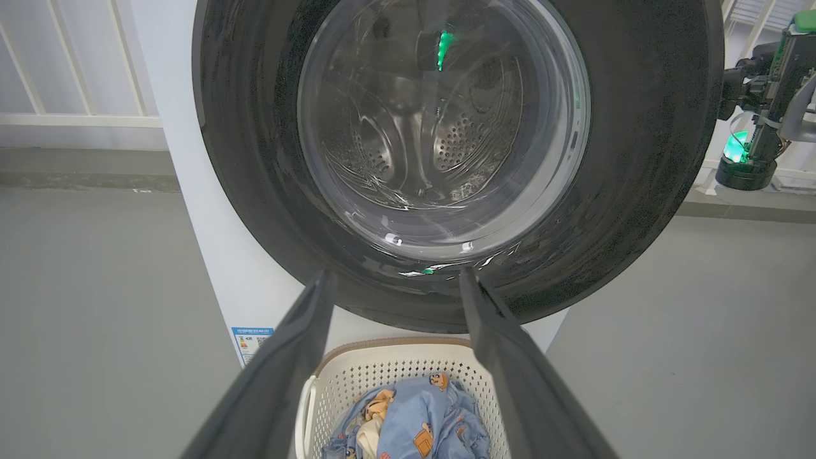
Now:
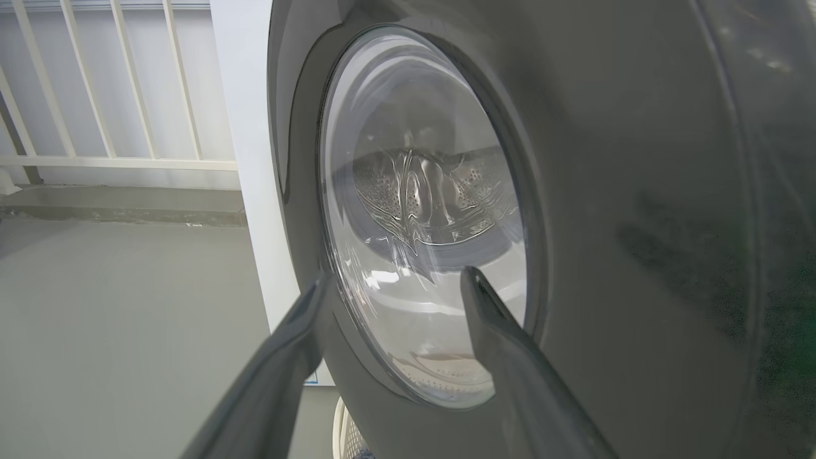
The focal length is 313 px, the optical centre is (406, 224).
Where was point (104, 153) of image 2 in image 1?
[31, 109]
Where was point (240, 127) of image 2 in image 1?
[161, 61]
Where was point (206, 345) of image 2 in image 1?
[156, 327]
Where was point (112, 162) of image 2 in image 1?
[41, 120]
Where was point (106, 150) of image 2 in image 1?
[32, 106]
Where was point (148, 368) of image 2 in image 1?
[89, 355]
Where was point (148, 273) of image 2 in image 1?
[89, 246]
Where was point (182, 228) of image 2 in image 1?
[128, 195]
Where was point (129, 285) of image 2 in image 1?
[66, 261]
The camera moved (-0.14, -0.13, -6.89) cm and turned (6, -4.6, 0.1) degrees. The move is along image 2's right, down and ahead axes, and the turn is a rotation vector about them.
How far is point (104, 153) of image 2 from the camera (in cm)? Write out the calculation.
Match in image 1: (31, 109)
Lens distortion: too large to triangulate
Estimated depth ≈ 114.7 cm
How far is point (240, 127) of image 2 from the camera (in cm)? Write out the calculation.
Match in image 1: (161, 61)
Lens distortion: too large to triangulate
Estimated depth ≈ 39.5 cm
